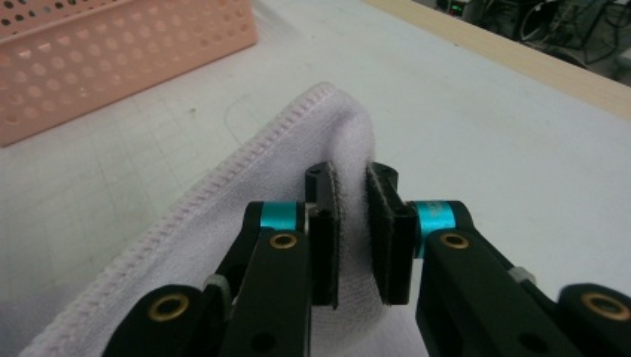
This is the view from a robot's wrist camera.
- nearer item, the towel at <328, 127> vs the point at <128, 238>: The towel at <328, 127>.
- the point at <54, 76> depth from viewpoint: 0.28 m.
- distance from camera to the point at <491, 116>: 0.25 m.
- the point at <343, 143> range from camera: 0.11 m.
